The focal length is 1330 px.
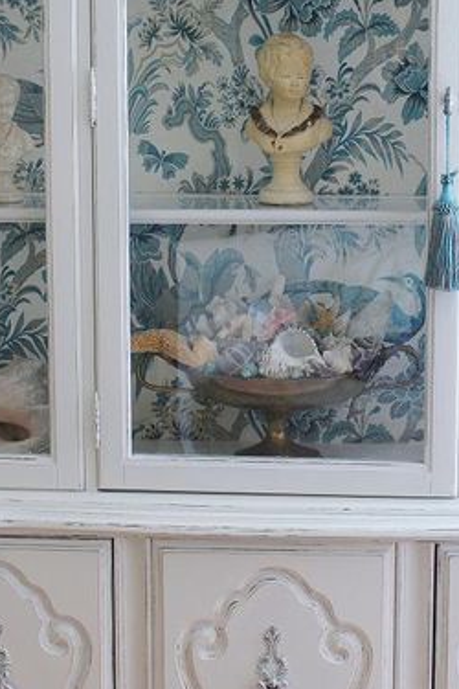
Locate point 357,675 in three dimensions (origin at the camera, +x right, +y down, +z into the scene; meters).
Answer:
(0.20, 0.52, 2.16)

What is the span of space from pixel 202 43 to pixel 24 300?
51 cm

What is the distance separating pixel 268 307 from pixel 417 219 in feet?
0.95

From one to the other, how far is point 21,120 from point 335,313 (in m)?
0.60

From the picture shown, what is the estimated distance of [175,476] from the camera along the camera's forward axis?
218cm

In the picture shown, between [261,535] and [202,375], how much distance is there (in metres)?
0.29

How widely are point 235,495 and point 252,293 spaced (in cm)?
33

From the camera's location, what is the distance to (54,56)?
2.09 m

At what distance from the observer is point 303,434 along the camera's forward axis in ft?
7.24

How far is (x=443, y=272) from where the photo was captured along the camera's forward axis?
6.78ft

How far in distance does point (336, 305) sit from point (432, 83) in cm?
39

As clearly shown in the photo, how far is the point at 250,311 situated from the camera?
2.22 m

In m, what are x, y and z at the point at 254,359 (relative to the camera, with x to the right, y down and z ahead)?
(0.04, 0.02, 2.22)

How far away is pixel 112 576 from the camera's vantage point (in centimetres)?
217

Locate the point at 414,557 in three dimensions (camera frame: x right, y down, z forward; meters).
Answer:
(0.29, 0.33, 2.13)

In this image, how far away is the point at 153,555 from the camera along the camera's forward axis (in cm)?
215

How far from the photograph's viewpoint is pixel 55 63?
2084 millimetres

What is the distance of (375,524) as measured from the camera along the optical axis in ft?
6.89
